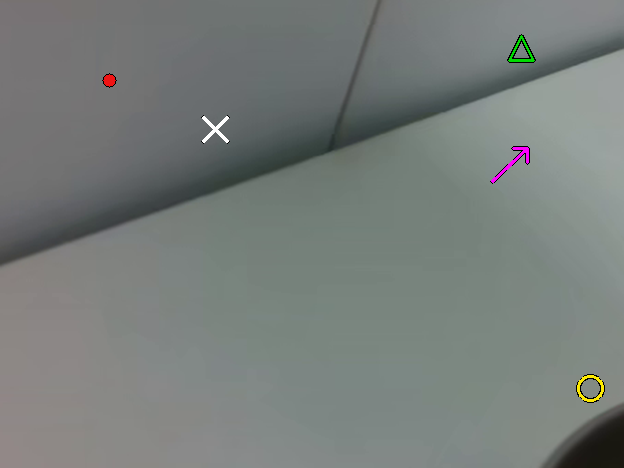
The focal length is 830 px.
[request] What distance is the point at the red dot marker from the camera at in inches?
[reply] 14
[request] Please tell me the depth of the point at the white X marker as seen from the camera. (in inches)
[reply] 16
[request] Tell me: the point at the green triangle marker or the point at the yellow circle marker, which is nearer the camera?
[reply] point at the yellow circle marker
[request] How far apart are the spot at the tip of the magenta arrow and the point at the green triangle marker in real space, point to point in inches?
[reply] 4
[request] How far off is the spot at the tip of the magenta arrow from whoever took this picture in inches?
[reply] 21
